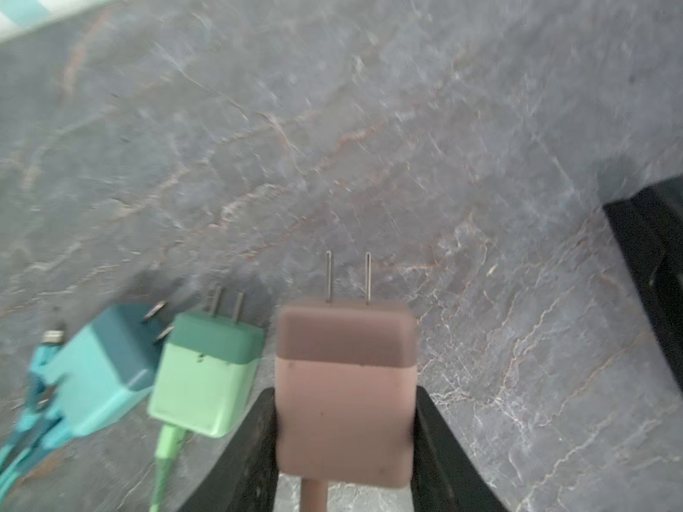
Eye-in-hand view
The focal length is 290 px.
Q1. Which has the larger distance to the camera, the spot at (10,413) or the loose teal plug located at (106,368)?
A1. The spot at (10,413).

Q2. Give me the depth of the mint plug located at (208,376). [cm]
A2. 14.0 cm.

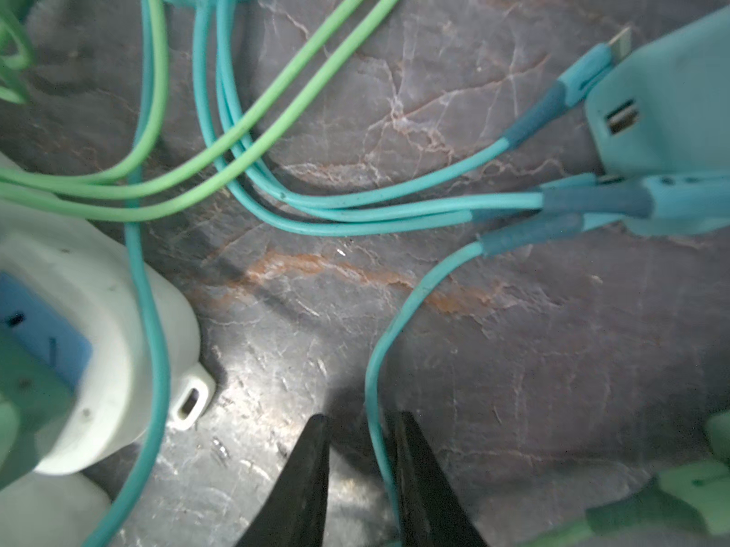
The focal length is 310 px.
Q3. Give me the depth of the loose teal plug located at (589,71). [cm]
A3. 8.1 cm.

